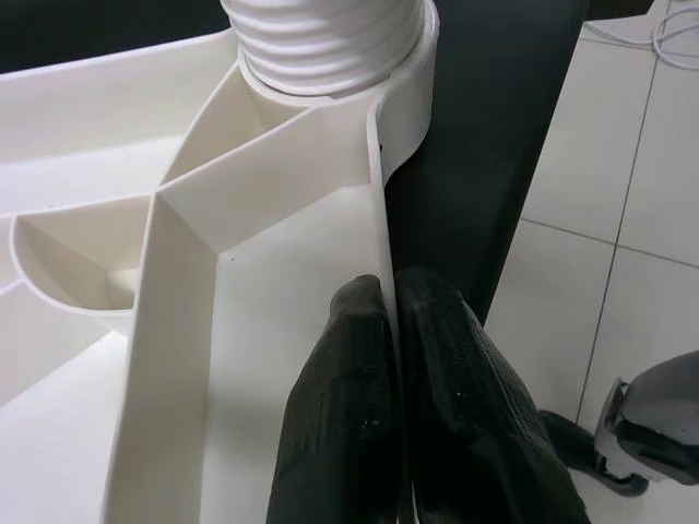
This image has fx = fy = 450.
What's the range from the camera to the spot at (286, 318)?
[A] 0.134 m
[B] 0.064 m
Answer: [A] 0.134 m
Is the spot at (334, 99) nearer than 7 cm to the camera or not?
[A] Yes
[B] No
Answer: [B] No
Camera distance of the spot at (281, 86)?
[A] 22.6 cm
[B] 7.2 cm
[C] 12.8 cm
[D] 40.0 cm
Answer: [C] 12.8 cm
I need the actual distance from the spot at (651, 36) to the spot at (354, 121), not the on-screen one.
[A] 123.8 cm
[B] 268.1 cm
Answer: [A] 123.8 cm
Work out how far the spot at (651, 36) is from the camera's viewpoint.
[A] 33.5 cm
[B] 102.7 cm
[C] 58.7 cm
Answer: [B] 102.7 cm
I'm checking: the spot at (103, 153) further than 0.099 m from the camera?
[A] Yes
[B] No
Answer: [A] Yes
